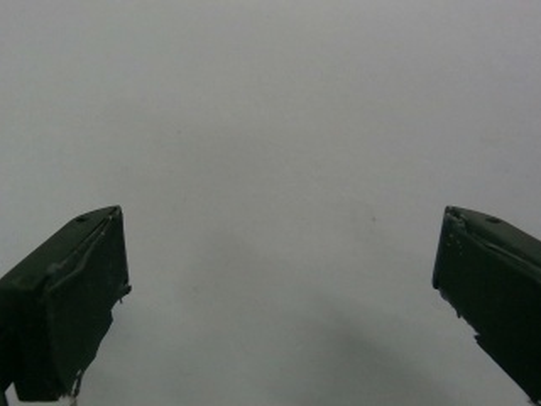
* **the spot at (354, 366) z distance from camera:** 11.9 centimeters
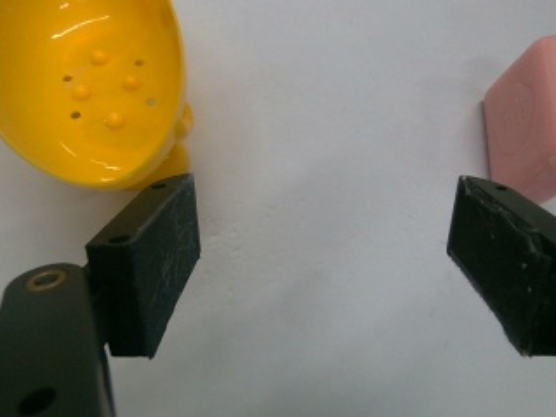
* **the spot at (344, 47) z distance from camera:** 23.4 centimeters
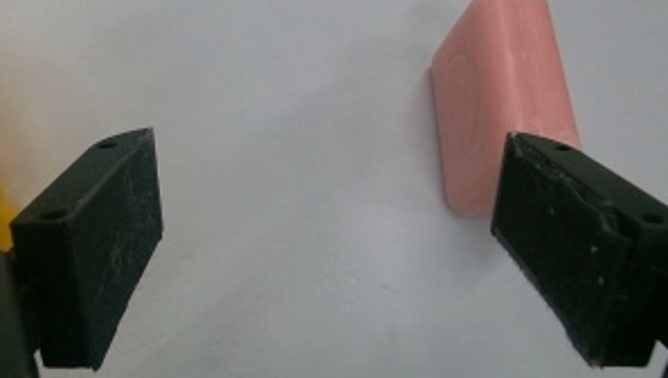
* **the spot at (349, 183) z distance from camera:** 20.2 centimeters
